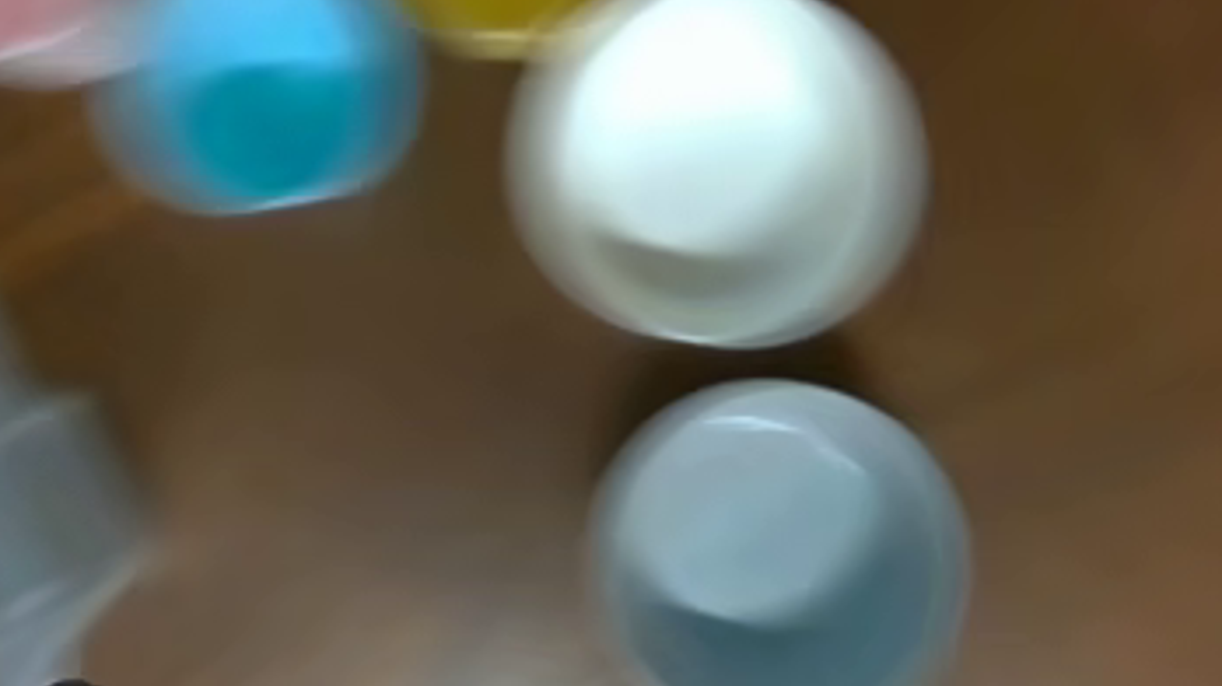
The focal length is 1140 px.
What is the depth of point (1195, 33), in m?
0.41
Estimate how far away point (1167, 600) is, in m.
0.42
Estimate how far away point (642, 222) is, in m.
0.41
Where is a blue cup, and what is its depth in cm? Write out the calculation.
Location: (260, 113)
Endpoints: (101, 103), (418, 50)
Apparent span = sqrt((418 - 101)^2 + (103 - 50)^2) = 321 px
Actual span: about 11.6 cm
Distance = focal length * actual span / apparent span = 1140 * 11.6 / 321 = 41.2 cm
